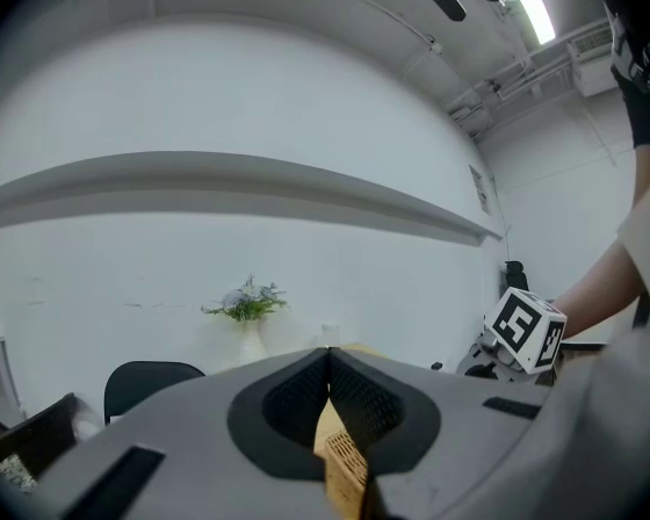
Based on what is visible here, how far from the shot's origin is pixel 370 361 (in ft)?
0.299

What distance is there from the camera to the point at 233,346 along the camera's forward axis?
1.832 feet

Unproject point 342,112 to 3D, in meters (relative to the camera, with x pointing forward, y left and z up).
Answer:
(0.748, -0.093, 0.765)

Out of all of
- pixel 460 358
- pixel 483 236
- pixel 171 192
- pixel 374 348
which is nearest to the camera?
pixel 171 192

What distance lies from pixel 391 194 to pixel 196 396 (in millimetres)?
967

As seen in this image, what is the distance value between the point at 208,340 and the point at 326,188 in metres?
0.793

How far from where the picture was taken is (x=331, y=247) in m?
0.787

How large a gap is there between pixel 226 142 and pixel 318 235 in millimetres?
508

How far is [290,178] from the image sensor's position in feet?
2.230

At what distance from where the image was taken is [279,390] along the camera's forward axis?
5.9 centimetres

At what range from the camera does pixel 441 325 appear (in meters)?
1.097

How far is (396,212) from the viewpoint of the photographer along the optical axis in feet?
3.330

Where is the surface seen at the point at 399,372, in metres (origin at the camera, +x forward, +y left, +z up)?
(0.072, -0.036, -0.054)

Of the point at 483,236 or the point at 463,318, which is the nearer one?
the point at 463,318

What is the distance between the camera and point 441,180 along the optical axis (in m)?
1.065

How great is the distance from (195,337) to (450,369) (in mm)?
1754

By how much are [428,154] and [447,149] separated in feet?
1.677

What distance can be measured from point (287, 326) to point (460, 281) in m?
1.455

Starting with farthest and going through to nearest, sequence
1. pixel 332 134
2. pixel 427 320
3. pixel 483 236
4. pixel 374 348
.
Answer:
pixel 483 236 > pixel 427 320 > pixel 374 348 > pixel 332 134

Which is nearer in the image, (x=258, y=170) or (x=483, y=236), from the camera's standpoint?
(x=258, y=170)

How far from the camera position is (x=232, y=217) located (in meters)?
0.624

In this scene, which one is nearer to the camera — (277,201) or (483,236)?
(277,201)

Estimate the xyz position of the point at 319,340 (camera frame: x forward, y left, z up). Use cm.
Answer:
(70.2, 2.2, -34.4)
